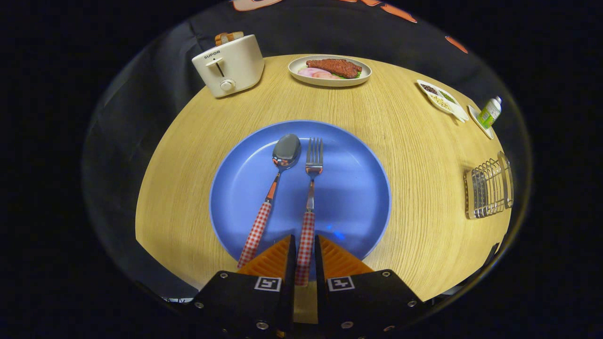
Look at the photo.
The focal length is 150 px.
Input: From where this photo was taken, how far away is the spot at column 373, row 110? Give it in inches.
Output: Its depth is about 9.3 inches.
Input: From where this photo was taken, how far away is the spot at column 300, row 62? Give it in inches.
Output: Its depth is about 11.8 inches.
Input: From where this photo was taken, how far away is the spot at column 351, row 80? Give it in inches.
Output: Its depth is about 9.2 inches.
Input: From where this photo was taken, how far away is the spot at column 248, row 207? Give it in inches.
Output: Its depth is about 6.9 inches.
